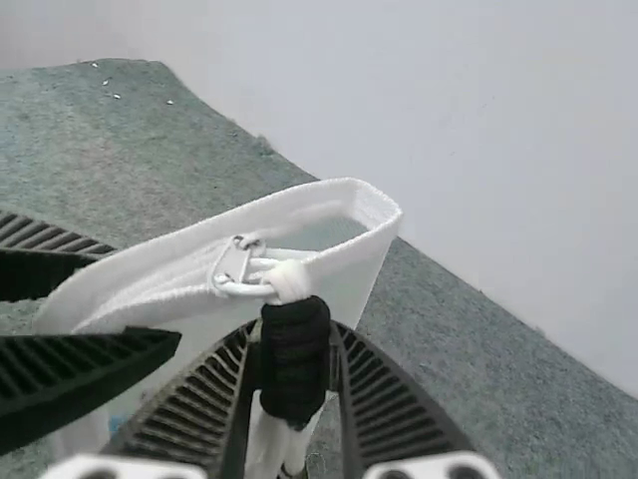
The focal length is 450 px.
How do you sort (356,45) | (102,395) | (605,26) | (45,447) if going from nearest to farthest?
(102,395) < (45,447) < (605,26) < (356,45)

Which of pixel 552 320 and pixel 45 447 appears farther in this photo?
pixel 552 320

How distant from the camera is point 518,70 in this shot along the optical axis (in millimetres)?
411

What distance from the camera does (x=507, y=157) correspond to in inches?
17.59

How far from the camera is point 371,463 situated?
0.258 feet

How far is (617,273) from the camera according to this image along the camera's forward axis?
17.11 inches

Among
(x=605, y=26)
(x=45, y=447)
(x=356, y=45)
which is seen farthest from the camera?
(x=356, y=45)

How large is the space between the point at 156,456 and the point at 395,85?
465 millimetres

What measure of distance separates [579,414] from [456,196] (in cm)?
23.8

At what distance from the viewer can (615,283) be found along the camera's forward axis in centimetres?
43.9

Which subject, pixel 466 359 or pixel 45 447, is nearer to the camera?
pixel 45 447

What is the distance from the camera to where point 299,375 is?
0.123 metres

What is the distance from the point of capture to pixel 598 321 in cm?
45.8

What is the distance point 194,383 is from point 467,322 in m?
0.393

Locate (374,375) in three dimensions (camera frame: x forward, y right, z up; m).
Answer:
(0.104, 0.011, -0.031)

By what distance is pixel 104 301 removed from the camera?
14.4 cm

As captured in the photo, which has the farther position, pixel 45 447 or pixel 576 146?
pixel 576 146

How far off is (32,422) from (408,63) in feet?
1.490

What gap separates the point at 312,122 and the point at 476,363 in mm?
340

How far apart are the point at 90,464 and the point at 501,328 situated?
0.446 meters

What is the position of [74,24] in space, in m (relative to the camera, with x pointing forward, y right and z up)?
(0.796, -0.447, 0.382)

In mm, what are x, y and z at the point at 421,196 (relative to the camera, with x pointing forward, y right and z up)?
(513, 108, 50)

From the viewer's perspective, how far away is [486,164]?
0.461 m
